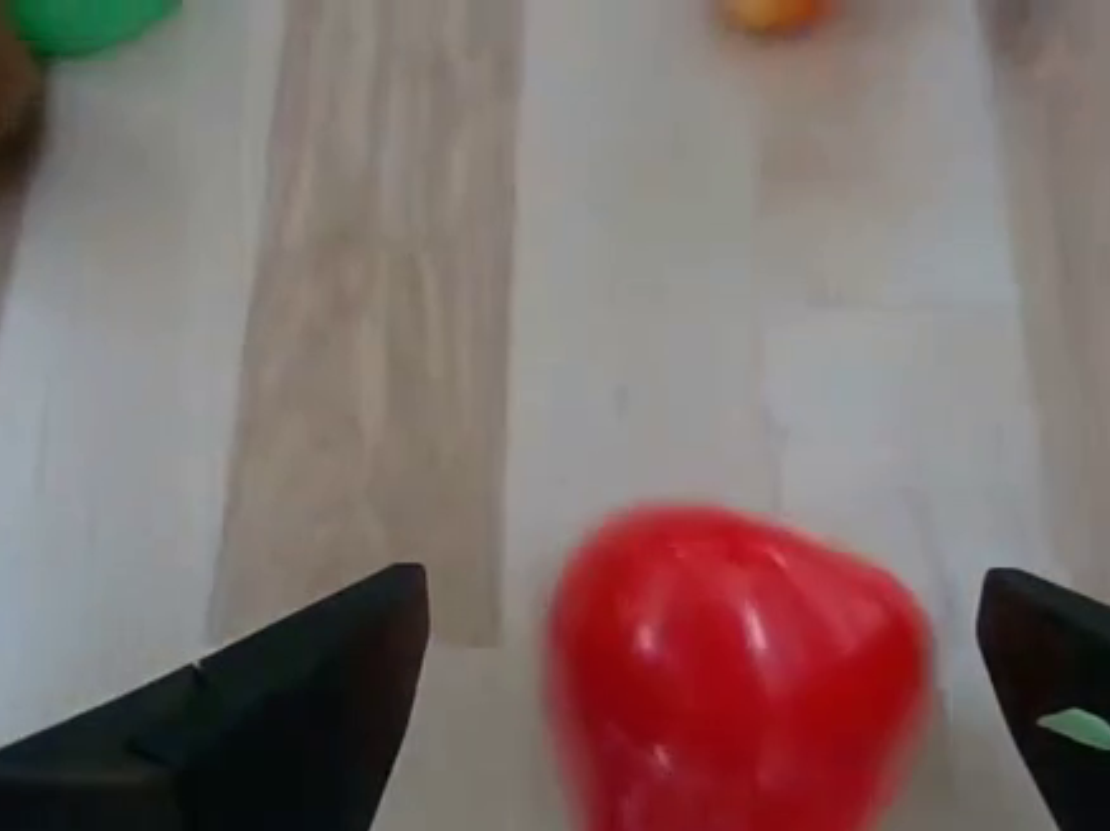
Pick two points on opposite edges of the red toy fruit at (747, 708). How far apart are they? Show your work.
Real size ≈ 5.3 cm
Endpoints: (556, 708), (921, 708)
Size in pixels = 921 − 556 = 365 px
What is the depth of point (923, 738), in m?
0.124
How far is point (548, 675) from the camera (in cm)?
12.6
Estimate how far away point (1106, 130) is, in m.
0.151
